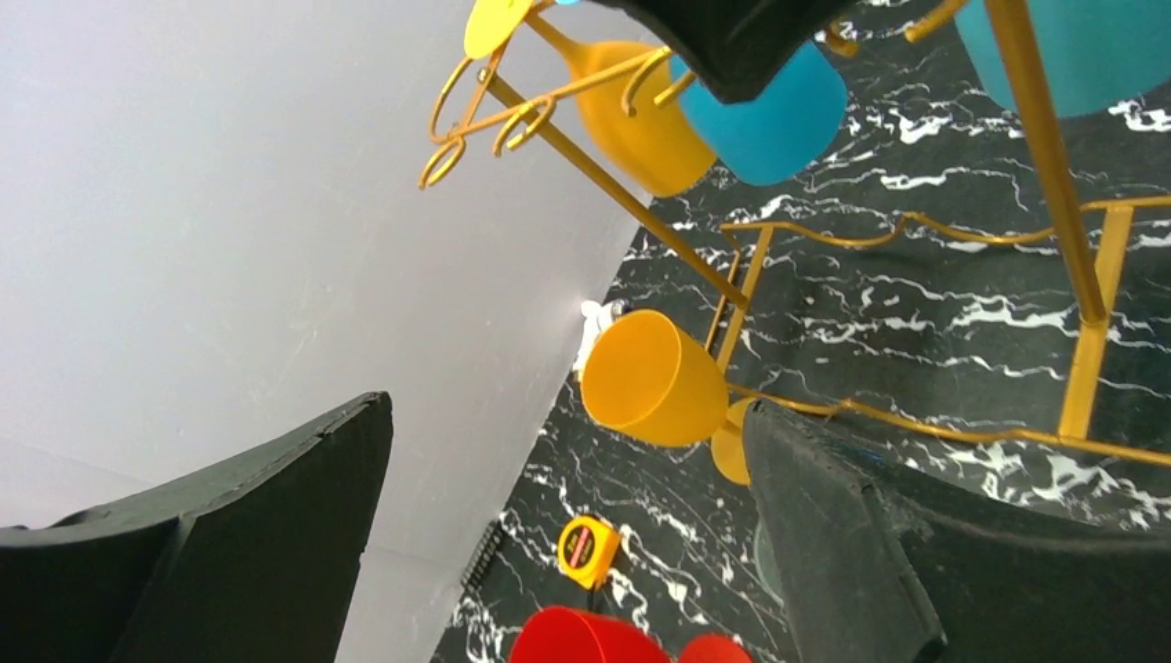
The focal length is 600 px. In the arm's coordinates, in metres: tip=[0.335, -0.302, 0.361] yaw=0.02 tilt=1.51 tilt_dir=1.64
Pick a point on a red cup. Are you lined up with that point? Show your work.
Red cup: pixel (566, 636)
Going straight down, the gripper lands at: (951, 608)
Error right in the image ~ -0.187 m
Error up in the image ~ -0.010 m
Image right, in the arm's axes = (cos(yaw), sin(yaw)) = (cos(0.02), sin(0.02)) = (1.000, 0.020)
Image up, in the arm's axes = (-sin(yaw), cos(yaw)) = (-0.020, 1.000)
Move = error right * image right + error up * image up = -0.187 * (1.000, 0.020) + (-0.010) * (-0.020, 1.000) = (-0.187, -0.014) m
New position = tip + move = (0.335, -0.302) + (-0.187, -0.014) = (0.148, -0.316) m
Distance to move = sqrt((-0.187)**2 + (-0.014)**2) = 0.188 m
Lined up (within 0.02 m)? 0.188 >= 0.02, so no
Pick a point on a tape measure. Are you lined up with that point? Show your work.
Tape measure: pixel (587, 544)
Going straight down, the gripper lands at: (951, 608)
Error right in the image ~ -0.275 m
Error up in the image ~ 0.090 m
Image right, in the arm's axes = (cos(yaw), sin(yaw)) = (cos(0.02), sin(0.02)) = (1.000, 0.020)
Image up, in the arm's axes = (-sin(yaw), cos(yaw)) = (-0.020, 1.000)
Move = error right * image right + error up * image up = -0.275 * (1.000, 0.020) + 0.090 * (-0.020, 1.000) = (-0.277, 0.084) m
New position = tip + move = (0.335, -0.302) + (-0.277, 0.084) = (0.058, -0.218) m
Distance to move = sqrt((-0.277)**2 + 0.084**2) = 0.289 m
Lined up (within 0.02 m)? 0.289 >= 0.02, so no
